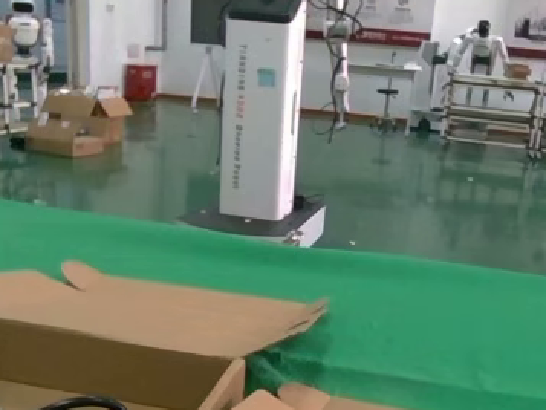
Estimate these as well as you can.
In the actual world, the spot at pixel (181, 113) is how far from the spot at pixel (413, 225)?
385 cm
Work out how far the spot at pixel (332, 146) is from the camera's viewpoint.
561 cm
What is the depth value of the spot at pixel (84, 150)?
497 cm
